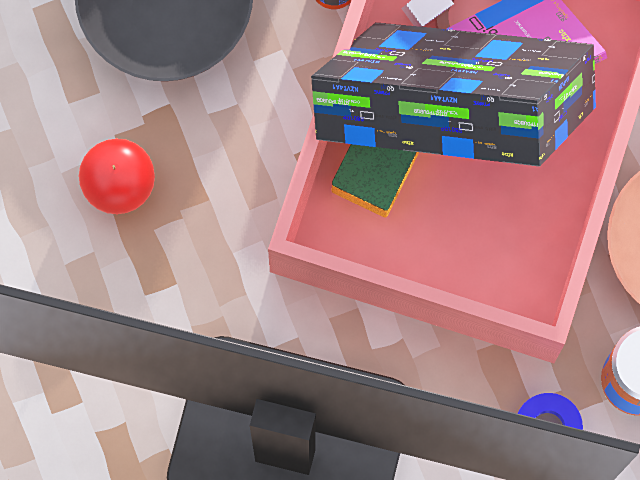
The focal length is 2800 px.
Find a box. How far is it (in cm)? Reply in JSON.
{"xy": [455, 93], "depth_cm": 263.1}
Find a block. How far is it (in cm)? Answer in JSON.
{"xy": [425, 10], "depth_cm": 282.0}
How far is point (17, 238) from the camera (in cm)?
283.4
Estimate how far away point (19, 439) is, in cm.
279.3
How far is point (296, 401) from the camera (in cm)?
248.4
